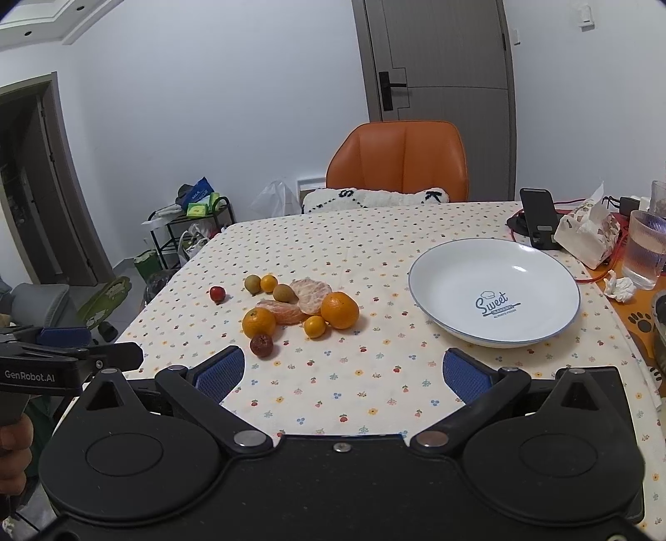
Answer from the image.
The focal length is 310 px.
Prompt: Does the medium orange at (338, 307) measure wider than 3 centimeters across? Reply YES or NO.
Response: YES

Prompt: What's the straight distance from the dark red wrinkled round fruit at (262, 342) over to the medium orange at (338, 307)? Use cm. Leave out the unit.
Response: 9.0

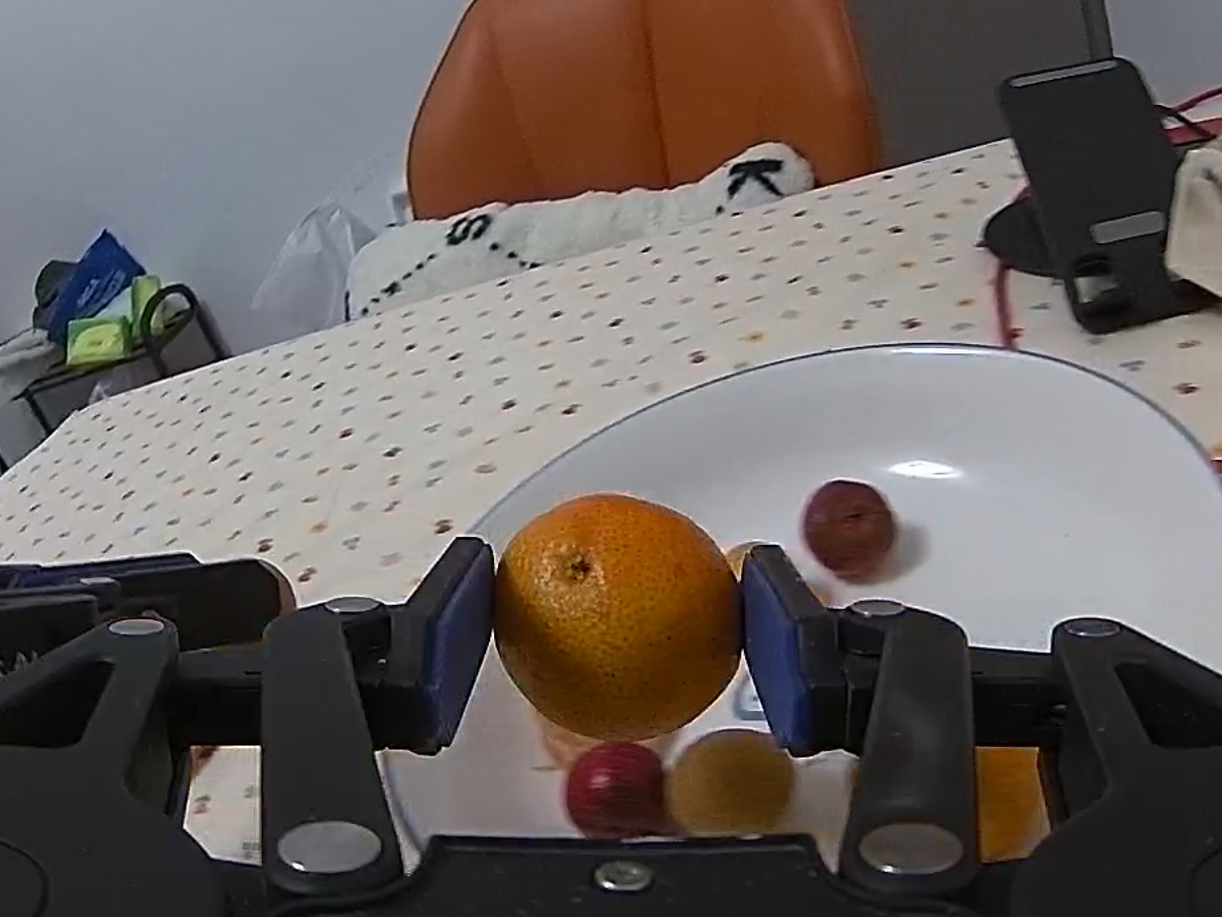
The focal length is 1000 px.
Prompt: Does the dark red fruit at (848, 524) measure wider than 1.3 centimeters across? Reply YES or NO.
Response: YES

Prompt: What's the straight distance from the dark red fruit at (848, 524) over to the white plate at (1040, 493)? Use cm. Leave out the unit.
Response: 5.3

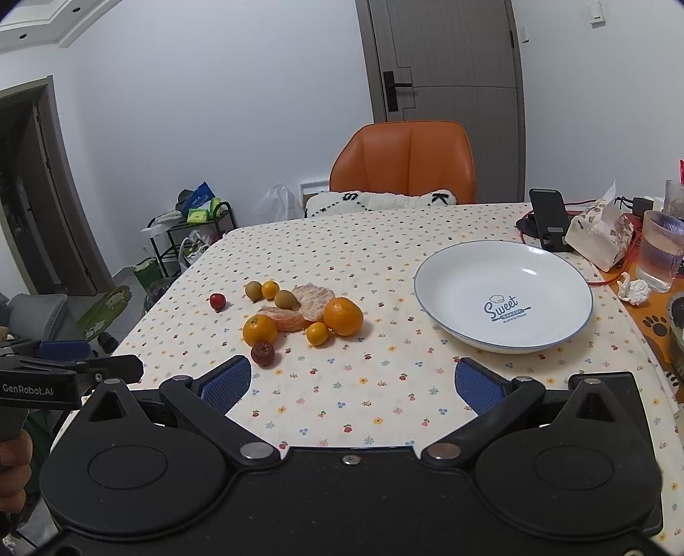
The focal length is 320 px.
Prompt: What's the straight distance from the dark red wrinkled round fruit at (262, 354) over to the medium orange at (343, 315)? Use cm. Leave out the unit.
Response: 9.3

